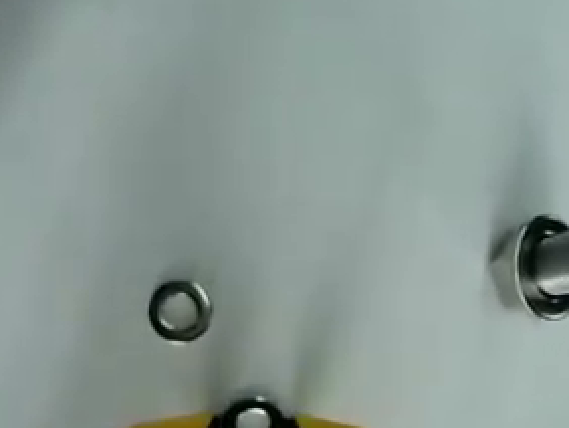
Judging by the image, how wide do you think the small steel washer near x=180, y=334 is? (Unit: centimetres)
1.8 cm
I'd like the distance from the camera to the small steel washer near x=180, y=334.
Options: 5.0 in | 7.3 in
5.0 in
